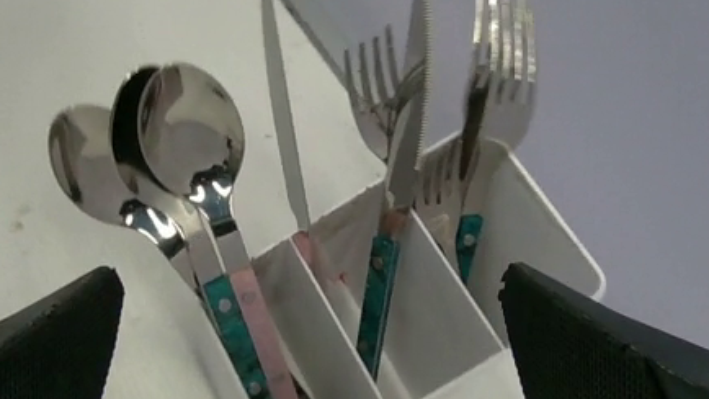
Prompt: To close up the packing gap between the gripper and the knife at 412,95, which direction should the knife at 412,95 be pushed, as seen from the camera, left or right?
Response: left

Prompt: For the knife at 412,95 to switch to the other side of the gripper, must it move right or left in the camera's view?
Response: left

